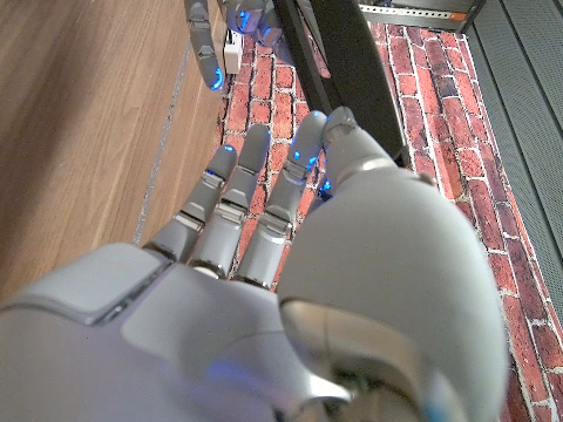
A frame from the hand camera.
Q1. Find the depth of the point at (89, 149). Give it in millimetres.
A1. The point at (89, 149) sits about 254 millimetres away.

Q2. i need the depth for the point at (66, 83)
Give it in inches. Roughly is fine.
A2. Depth: 9 inches.

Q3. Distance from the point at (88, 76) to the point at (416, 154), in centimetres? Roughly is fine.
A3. approx 78 centimetres

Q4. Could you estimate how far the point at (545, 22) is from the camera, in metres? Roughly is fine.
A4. It's 1.34 metres away.

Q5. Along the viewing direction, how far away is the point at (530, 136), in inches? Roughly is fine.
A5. About 53 inches.

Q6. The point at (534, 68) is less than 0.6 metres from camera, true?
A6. nope

